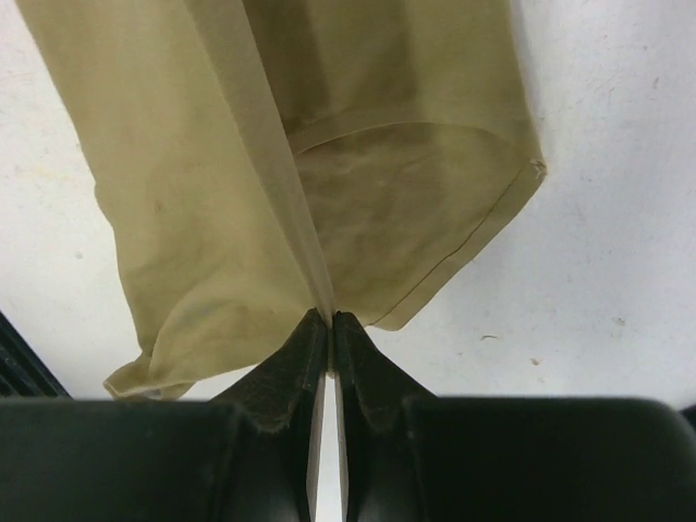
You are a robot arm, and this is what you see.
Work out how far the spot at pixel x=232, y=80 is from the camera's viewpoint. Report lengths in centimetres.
14.2 cm
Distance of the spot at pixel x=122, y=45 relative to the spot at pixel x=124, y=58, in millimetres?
5 mm
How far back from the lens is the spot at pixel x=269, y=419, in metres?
0.065 m
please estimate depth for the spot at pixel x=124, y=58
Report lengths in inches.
6.9 in
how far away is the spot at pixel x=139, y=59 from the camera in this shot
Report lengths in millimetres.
175 mm
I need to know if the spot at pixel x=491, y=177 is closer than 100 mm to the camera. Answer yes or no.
No
